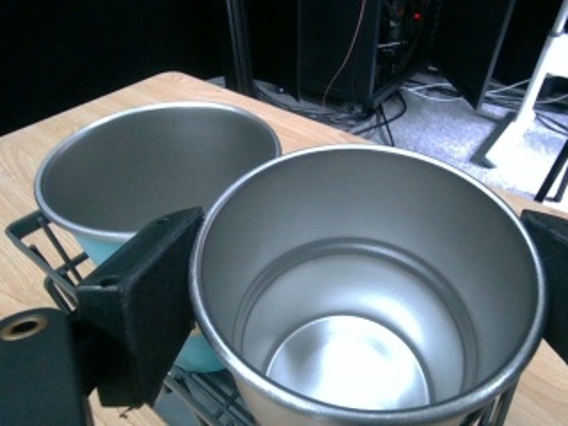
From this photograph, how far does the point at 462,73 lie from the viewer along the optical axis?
61.89 inches

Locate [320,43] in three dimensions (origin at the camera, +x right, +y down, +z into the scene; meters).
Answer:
(0.146, -0.669, 1.510)

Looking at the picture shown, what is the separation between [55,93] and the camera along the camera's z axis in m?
1.144

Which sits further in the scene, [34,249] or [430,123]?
[430,123]

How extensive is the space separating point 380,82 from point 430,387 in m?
1.729

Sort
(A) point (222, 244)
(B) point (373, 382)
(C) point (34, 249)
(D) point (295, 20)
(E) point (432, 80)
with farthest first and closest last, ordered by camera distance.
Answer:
(E) point (432, 80), (D) point (295, 20), (C) point (34, 249), (B) point (373, 382), (A) point (222, 244)

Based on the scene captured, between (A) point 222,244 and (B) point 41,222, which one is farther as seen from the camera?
(B) point 41,222

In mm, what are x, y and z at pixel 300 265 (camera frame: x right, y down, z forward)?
(5, 16, 120)

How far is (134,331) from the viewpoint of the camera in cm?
6.4

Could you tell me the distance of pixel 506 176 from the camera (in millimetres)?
1296

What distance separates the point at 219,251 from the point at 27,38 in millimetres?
1234

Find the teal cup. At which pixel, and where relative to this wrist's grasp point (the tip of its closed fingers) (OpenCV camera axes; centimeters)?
(146,169), offset (-8.2, -2.6, 7.2)

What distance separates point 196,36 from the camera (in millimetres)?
1430

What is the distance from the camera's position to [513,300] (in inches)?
3.21

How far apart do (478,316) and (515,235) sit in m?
0.025

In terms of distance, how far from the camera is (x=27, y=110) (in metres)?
1.109

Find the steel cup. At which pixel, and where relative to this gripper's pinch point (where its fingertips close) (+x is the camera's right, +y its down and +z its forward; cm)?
(361, 355), offset (0.6, 3.9, 1.0)

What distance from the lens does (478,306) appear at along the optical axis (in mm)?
94

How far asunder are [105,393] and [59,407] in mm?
23
